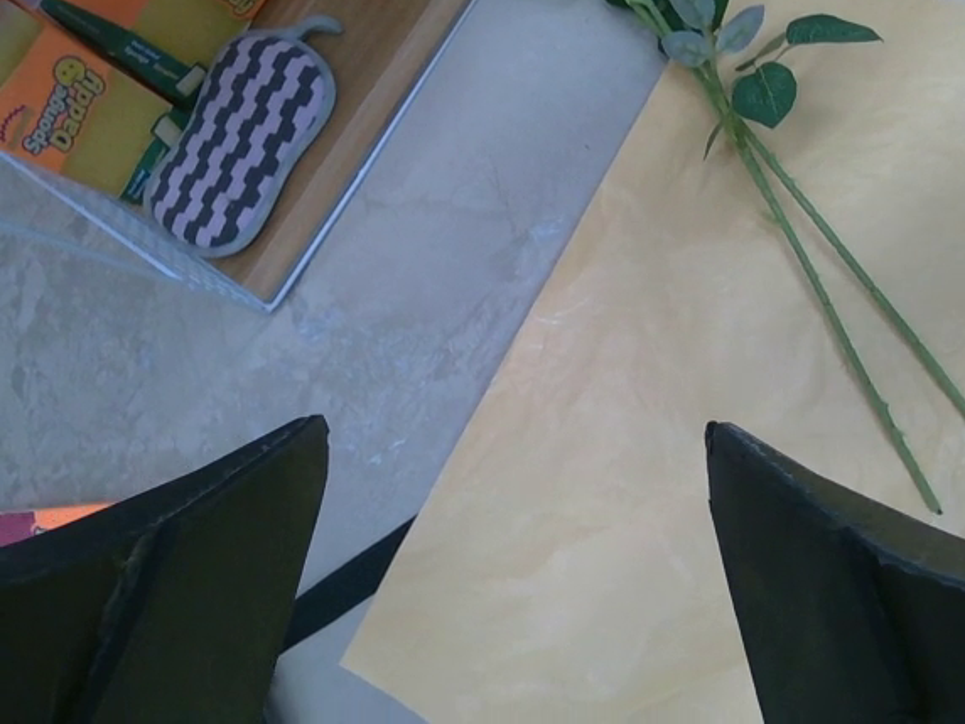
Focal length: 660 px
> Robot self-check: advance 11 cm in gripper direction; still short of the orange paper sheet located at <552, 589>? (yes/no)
no
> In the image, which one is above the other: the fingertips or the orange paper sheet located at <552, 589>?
the fingertips
